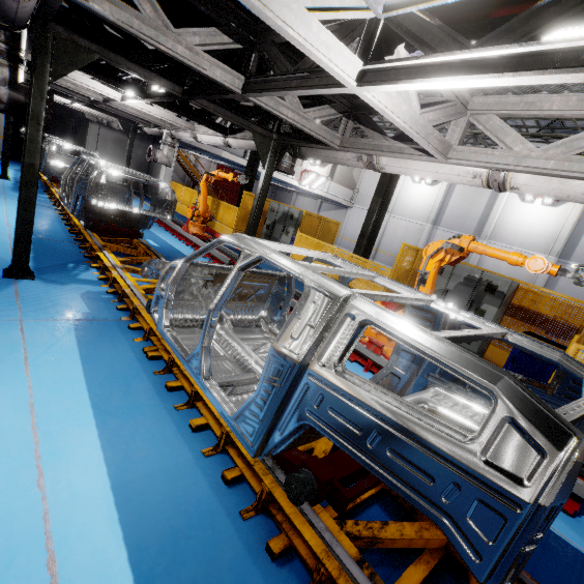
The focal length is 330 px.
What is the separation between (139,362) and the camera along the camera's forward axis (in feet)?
12.8

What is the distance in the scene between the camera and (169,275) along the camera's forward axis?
375 centimetres

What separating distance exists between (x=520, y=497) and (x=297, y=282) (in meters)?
9.81

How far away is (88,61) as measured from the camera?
4.71m

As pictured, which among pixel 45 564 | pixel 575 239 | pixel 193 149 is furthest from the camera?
pixel 193 149

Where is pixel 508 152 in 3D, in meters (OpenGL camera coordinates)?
(2.51, 1.61, -3.82)

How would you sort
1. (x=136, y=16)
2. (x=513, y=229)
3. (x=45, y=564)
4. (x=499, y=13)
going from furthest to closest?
(x=513, y=229), (x=136, y=16), (x=499, y=13), (x=45, y=564)

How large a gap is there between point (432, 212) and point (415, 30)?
24156 millimetres

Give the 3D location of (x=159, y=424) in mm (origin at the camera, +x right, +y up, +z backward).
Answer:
(-1227, -1230, -3084)

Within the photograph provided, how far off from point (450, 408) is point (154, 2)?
4.88 m

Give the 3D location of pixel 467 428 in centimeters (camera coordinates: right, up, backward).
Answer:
(137, -107, -257)

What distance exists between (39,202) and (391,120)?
37.0ft

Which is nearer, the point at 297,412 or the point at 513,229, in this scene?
the point at 297,412

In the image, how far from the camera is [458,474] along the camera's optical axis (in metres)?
1.35

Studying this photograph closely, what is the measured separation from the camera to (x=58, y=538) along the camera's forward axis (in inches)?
77.4

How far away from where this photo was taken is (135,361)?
390 cm

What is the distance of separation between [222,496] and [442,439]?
1904 millimetres

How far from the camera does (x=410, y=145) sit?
475 cm

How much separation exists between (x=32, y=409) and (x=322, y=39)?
3861 mm

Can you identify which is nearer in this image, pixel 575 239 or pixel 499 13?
pixel 499 13

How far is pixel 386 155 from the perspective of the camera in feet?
16.7

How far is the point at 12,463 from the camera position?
2317 mm

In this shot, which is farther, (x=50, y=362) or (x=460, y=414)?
(x=50, y=362)
